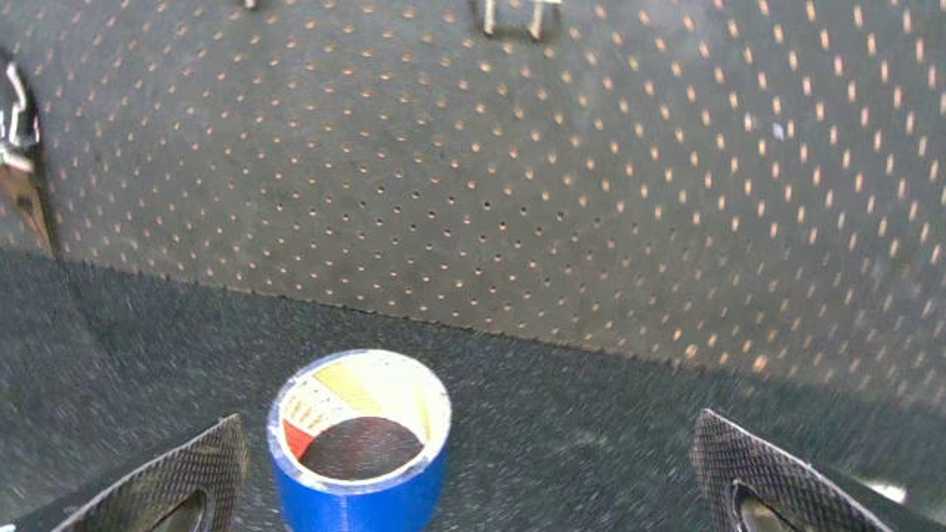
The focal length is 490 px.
the tape roll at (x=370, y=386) side-to-side offset from the fingertips ... Left 6.1 centimeters
fingertip plane to the tape roll ... 14.0 centimeters
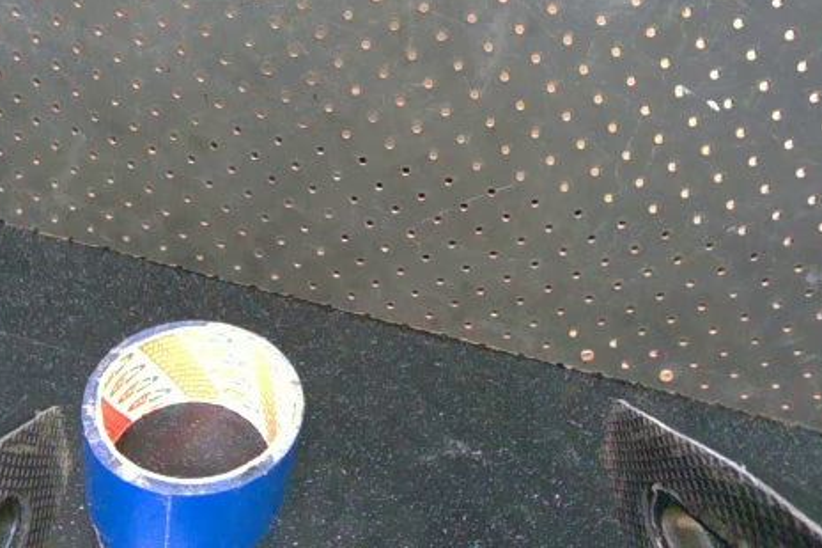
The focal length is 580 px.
the pegboard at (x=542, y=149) side-to-side offset from the fingertips ... Right 10.9 centimeters
fingertip plane to the pegboard ... 23.1 centimeters
